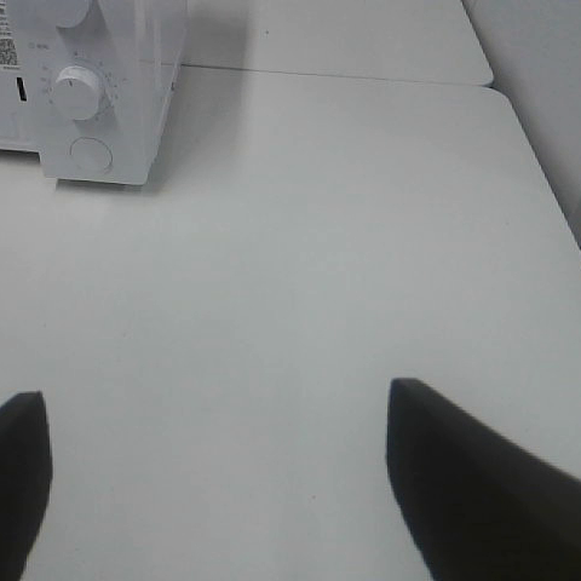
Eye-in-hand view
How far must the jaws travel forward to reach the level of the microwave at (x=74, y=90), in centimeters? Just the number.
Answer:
36.7
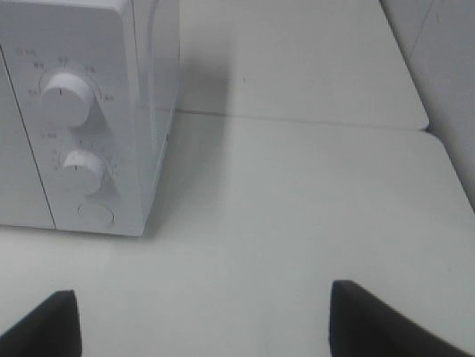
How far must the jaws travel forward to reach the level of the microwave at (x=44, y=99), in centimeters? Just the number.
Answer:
23.9
